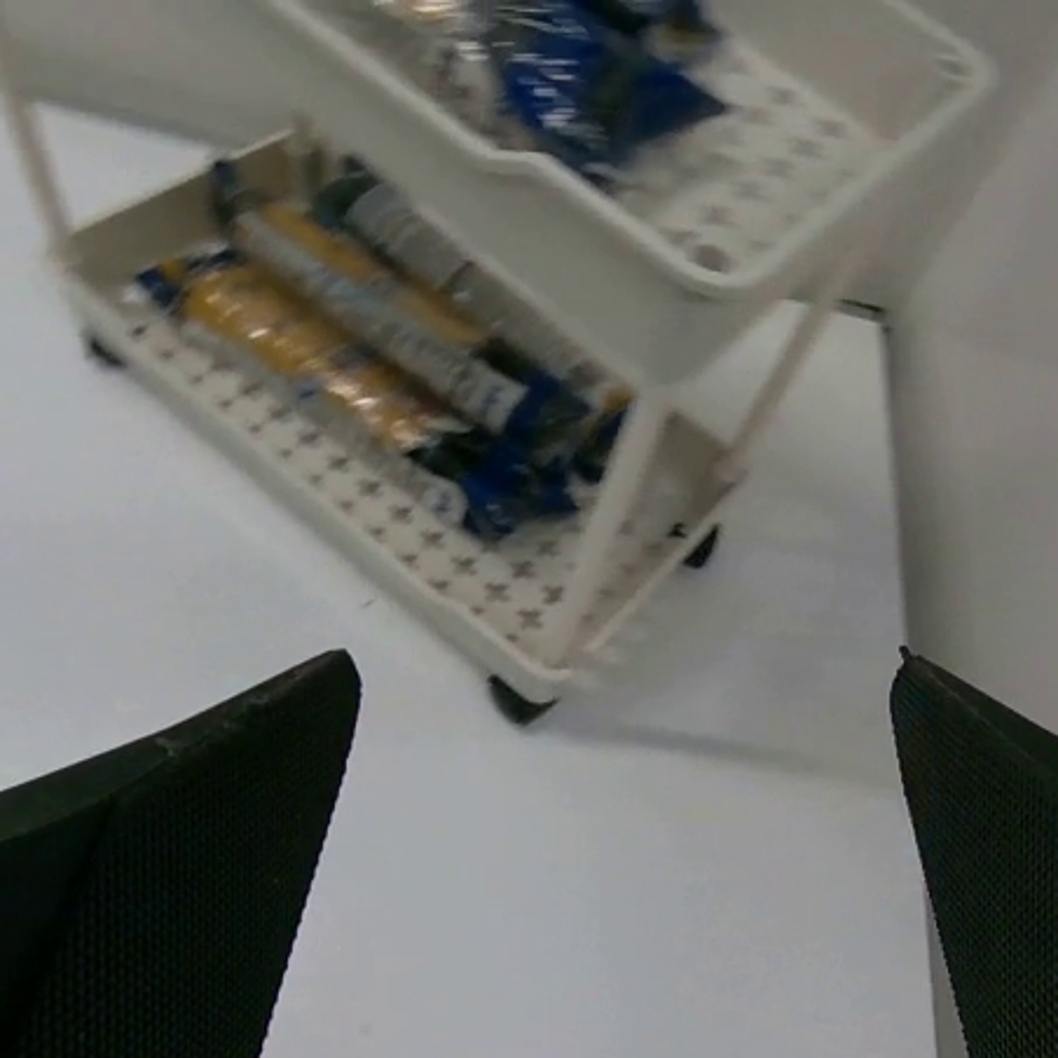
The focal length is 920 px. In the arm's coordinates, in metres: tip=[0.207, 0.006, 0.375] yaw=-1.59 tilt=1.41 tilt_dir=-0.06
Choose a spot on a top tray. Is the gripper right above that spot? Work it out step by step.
Top tray: pixel (733, 216)
Spot straight below the gripper: (474, 959)
Offset right in the image ≈ 0.049 m
Offset up in the image ≈ 0.208 m
Image right, in the arm's axes = (cos(yaw), sin(yaw)) = (cos(-1.59), sin(-1.59)) = (-0.019, -1.000)
Image up, in the arm's axes = (-sin(yaw), cos(yaw)) = (1.000, -0.019)
Move = offset right × image right + offset up × image up = 0.049 × (-0.019, -1.000) + 0.208 × (1.000, -0.019) = (0.207, -0.053) m
Target = tip + move = (0.207, 0.006) + (0.207, -0.053) = (0.414, -0.047) m
Length of the move = √(0.207² + (-0.053)²) = 0.214 m
Lined up (within 0.02 m)? 0.214 ≥ 0.02, so no
